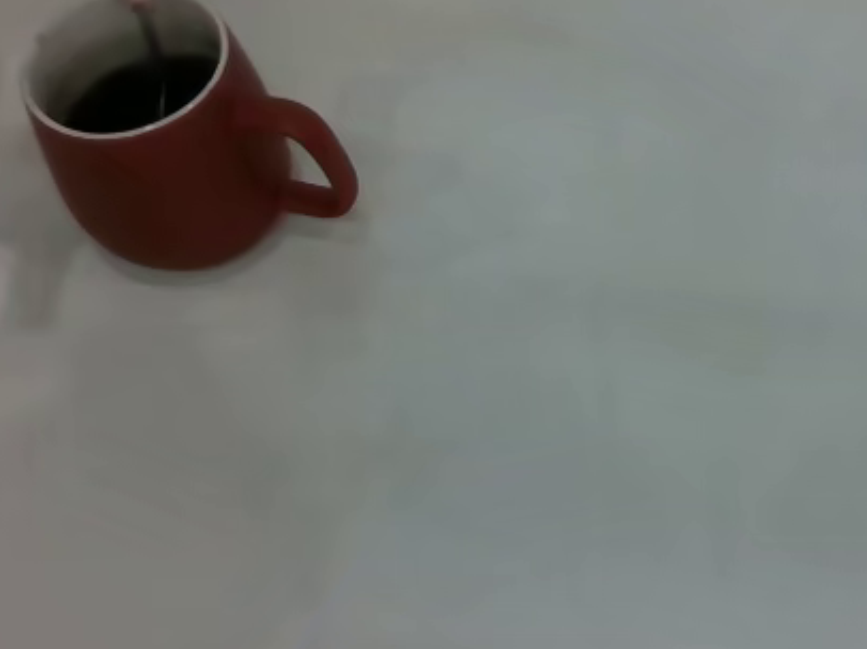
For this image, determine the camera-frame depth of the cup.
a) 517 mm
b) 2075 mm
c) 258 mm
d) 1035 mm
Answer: a
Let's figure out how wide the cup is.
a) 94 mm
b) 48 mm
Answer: a
